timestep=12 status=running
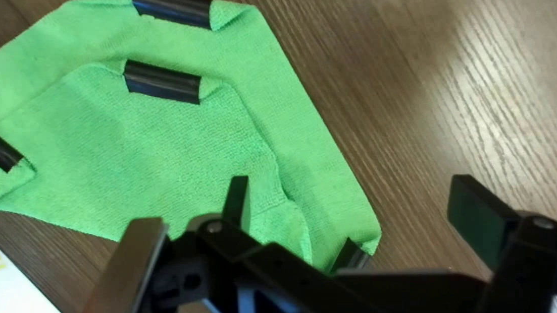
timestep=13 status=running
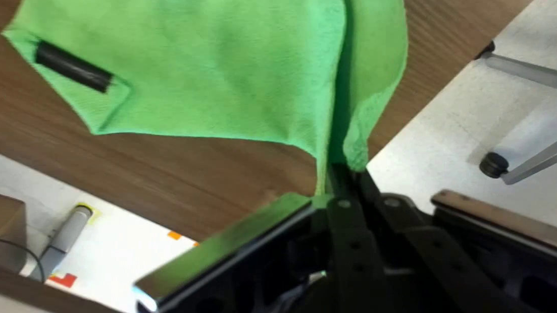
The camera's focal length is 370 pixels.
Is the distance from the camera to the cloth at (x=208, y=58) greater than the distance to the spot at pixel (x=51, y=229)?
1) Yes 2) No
2

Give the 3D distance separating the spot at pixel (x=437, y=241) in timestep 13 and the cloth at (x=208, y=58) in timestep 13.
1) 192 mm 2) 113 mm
1

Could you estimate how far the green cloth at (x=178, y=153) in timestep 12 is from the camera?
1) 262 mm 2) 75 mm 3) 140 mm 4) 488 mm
1

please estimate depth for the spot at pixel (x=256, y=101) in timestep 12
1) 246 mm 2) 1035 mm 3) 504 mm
1

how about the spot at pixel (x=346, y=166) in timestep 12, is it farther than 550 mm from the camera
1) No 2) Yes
1

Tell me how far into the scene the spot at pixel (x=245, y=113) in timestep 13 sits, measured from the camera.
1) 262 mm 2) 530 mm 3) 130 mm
1

